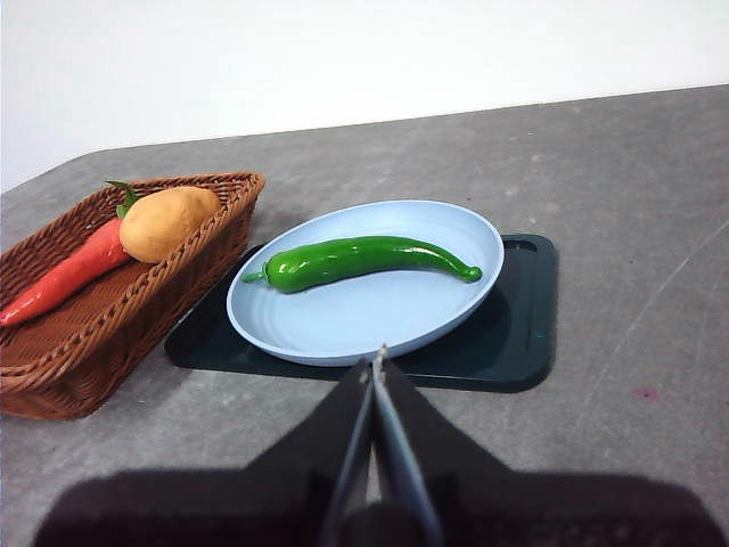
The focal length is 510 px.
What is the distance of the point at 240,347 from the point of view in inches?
14.16

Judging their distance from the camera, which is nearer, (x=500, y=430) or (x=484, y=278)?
(x=500, y=430)

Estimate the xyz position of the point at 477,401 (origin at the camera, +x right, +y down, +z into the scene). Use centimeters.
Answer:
(5.7, 7.1, 28.2)

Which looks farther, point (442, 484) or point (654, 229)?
point (654, 229)

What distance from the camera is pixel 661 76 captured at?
2.102 ft

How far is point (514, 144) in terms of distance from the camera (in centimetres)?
59.6

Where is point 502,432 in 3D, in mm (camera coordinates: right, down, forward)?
(66, 82, 262)

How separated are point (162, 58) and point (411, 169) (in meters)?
0.49

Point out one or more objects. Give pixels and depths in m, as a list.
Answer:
- plate (342,319): 0.359 m

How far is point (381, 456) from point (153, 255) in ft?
1.26

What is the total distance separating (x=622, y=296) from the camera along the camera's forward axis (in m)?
0.33

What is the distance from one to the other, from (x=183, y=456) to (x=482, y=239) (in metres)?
0.24

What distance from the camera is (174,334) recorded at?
38.4cm

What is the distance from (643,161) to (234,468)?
0.45 meters

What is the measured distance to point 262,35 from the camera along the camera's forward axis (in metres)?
0.76

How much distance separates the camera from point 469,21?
668 millimetres

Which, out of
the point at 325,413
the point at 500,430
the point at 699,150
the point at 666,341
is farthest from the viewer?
the point at 699,150

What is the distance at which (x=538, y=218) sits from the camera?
44.3 cm
